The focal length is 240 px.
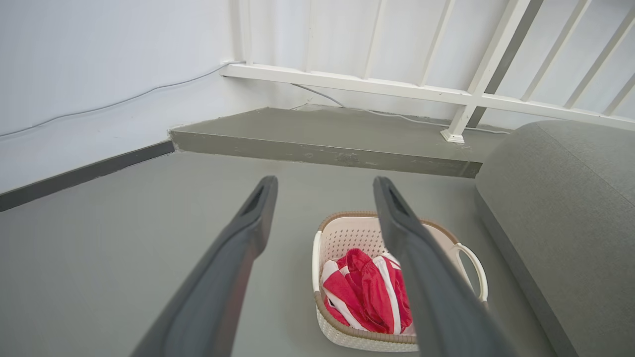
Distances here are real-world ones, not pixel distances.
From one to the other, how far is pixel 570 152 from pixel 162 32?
0.943 m

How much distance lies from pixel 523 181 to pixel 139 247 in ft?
2.790

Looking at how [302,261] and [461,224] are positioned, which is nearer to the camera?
[302,261]

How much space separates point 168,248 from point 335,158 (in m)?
0.523

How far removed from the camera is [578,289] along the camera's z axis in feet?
1.194

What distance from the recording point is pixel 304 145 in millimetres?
776

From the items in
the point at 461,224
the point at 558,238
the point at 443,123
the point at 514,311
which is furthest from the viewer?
the point at 443,123

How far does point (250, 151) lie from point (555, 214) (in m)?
0.765

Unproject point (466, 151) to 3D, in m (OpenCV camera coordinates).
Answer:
(0.537, -0.065, 0.852)

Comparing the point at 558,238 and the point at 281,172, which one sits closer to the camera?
the point at 558,238

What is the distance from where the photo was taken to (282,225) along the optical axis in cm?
61.1

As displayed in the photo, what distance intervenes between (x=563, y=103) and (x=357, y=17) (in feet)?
2.692

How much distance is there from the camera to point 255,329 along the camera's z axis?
430 millimetres

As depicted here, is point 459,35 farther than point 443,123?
No

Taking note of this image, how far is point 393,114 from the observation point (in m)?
1.019

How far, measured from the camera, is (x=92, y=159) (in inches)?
25.36

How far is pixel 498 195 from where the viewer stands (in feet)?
1.855

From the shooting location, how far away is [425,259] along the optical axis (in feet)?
0.221

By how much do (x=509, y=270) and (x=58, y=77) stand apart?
1.129 meters

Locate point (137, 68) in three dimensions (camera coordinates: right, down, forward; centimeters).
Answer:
(-45.6, -25.8, 60.2)

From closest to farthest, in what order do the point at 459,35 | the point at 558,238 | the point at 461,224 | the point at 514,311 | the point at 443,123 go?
the point at 558,238 → the point at 514,311 → the point at 461,224 → the point at 459,35 → the point at 443,123

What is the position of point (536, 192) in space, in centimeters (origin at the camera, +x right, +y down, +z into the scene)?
(44.6, 4.6, 47.2)

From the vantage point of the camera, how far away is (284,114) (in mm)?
921
